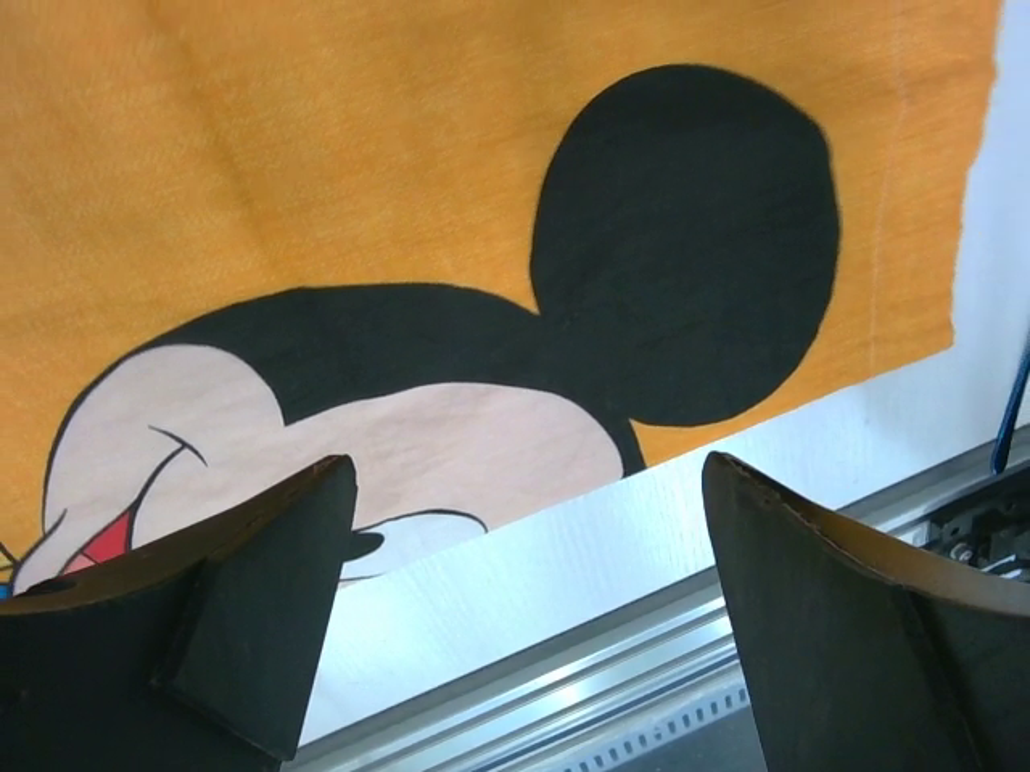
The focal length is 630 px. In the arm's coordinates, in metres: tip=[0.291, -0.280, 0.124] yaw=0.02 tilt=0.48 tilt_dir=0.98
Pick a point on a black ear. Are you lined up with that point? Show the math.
Black ear: at (688, 229)
Spot straight below the gripper: (450, 314)
Gap right in the picture ≈ 0.096 m
Gap up in the picture ≈ 0.026 m
Picture right, in the arm's axes = (cos(yaw), sin(yaw)) = (cos(0.02), sin(0.02)) = (1.000, 0.020)
Picture up, in the arm's axes = (-sin(yaw), cos(yaw)) = (-0.020, 1.000)
Move = gap right × picture right + gap up × picture up = 0.096 × (1.000, 0.020) + 0.026 × (-0.020, 1.000) = (0.095, 0.028) m
Goal = tip + move = (0.291, -0.280) + (0.095, 0.028) = (0.386, -0.252) m
Distance to move = √(0.095² + 0.028²) = 0.099 m
Lined up (within 0.02 m)? 0.099 ≥ 0.02, so no
